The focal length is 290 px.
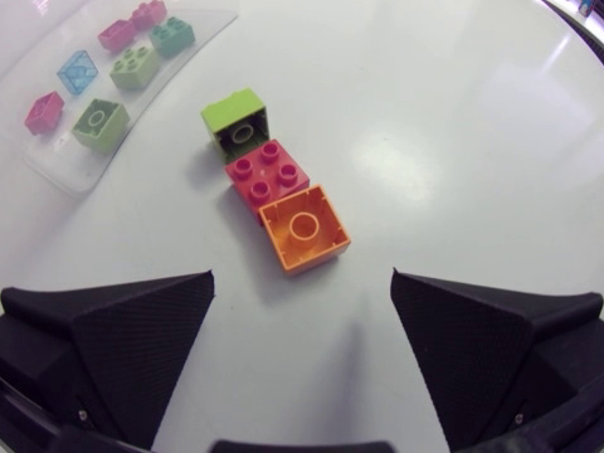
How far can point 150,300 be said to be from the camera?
0.07m

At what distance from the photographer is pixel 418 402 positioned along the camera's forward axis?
119mm

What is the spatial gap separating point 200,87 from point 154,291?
0.17 meters

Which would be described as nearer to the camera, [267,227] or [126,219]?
[267,227]

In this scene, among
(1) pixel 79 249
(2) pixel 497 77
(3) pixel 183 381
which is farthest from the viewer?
(2) pixel 497 77

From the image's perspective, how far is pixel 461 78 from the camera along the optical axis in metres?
0.20

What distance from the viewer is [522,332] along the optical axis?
4.0 cm

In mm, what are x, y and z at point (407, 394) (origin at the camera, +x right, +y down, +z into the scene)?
(53, 87, 120)

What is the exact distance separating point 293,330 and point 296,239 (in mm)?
45

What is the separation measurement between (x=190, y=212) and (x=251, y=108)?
2.60 inches

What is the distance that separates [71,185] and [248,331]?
0.16m

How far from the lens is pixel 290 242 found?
132mm

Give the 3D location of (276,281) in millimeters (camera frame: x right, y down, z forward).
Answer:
(-13, 27, 140)

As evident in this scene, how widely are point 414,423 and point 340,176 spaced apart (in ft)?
0.47

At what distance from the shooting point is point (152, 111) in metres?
0.18

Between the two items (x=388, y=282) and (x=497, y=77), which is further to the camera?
(x=497, y=77)

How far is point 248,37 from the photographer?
0.21m

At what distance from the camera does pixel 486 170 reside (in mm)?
165

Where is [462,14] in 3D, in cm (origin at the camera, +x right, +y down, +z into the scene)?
(20.8, -26.7, 24.6)

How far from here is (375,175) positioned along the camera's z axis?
0.16 metres

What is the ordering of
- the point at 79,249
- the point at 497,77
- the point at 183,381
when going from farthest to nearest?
the point at 497,77 > the point at 79,249 > the point at 183,381

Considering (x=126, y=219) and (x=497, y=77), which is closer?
(x=126, y=219)

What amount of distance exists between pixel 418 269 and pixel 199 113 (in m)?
0.17
